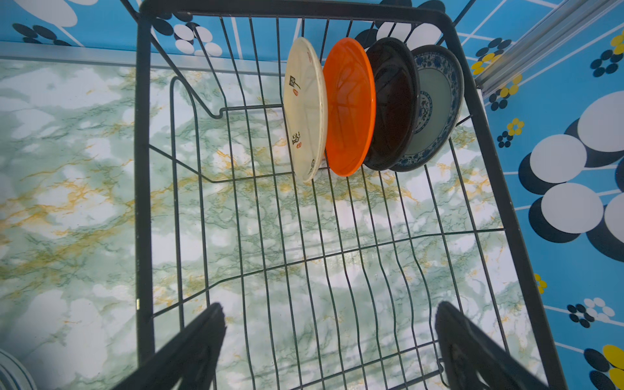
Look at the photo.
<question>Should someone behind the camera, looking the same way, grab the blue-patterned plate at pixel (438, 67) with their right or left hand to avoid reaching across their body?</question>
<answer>Right.</answer>
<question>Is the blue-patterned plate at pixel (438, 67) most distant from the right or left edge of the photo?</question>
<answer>Left.</answer>
